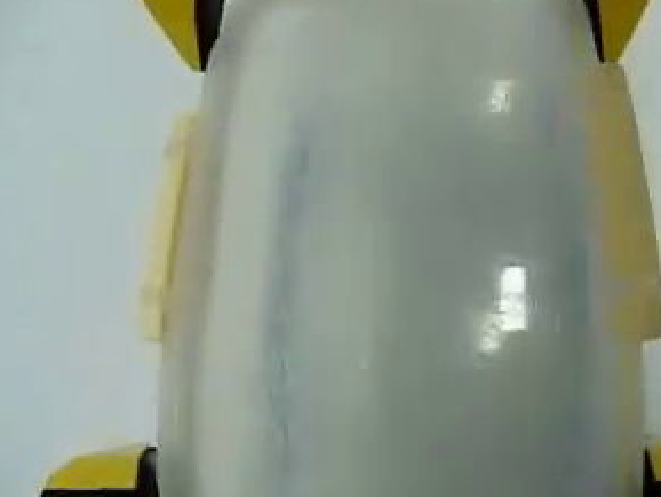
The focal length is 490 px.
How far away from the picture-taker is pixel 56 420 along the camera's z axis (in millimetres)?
212

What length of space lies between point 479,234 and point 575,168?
3.4 centimetres

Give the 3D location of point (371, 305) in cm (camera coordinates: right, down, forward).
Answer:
(1.1, 1.6, 13.5)

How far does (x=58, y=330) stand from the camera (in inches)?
8.86

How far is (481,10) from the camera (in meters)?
0.142

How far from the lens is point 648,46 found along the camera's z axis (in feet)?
0.520

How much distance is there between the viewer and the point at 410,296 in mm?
132

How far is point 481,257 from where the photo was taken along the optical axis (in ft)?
0.422

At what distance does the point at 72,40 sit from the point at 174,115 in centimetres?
15.8

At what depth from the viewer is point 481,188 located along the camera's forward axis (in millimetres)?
133

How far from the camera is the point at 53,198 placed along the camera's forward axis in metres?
0.253

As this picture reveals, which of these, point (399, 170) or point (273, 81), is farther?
point (273, 81)

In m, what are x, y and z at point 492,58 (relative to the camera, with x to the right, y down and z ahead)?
(0.050, -0.060, 0.139)

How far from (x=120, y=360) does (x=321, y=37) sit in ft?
0.533

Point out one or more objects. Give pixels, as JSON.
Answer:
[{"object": "clear container", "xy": [394, 269]}]

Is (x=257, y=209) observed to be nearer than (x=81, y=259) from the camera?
Yes

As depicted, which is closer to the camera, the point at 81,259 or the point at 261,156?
the point at 261,156

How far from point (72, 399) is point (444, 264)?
19.5 centimetres
